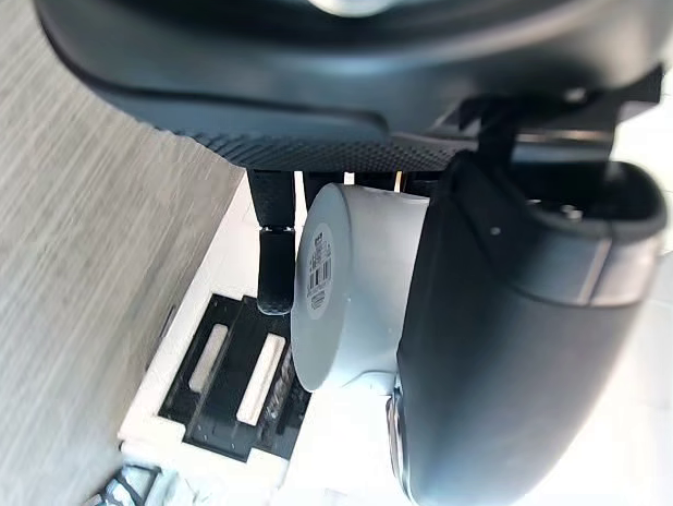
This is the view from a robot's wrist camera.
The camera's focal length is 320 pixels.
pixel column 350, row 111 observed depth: 2.0 in
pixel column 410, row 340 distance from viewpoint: 2.5 in
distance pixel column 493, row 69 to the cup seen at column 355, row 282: 2.1 in
